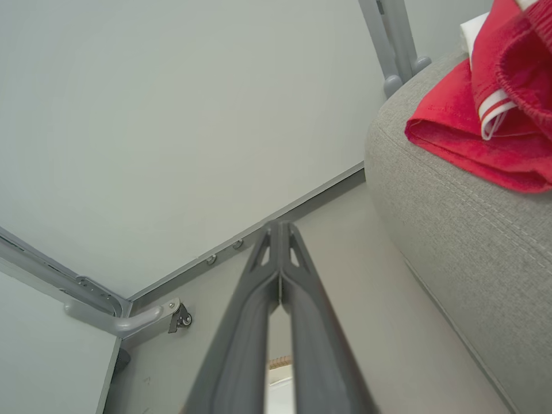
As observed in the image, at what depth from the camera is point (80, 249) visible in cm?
72.1

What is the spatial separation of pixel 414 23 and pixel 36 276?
996 millimetres

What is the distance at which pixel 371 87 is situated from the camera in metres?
0.602

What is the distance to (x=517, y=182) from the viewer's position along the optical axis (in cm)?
19.0

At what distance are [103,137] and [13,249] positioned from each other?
1.187 ft

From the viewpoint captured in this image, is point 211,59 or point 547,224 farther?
point 211,59

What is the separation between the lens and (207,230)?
0.756 metres

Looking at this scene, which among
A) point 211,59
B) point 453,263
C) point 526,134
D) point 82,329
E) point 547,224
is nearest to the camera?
point 547,224

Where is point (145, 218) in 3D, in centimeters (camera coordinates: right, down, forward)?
(-33.0, 3.1, 70.1)

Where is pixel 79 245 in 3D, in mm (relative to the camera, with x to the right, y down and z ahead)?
(-513, 102, 714)

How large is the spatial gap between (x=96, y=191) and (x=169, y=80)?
0.314 m

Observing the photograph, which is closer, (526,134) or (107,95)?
(526,134)

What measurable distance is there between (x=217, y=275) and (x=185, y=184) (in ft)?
1.016

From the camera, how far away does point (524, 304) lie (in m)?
0.181

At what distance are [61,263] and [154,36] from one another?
635mm

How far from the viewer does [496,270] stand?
19.9 centimetres

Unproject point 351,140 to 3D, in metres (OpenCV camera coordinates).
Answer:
(0.178, -0.157, 0.667)

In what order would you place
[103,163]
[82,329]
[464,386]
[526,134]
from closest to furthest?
[526,134] → [464,386] → [103,163] → [82,329]

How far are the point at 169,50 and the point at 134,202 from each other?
1.166 feet

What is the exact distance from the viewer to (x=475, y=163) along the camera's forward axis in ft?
0.730

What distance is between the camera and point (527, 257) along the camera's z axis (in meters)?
0.179

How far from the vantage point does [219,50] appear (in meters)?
0.517

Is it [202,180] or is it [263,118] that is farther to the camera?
[202,180]
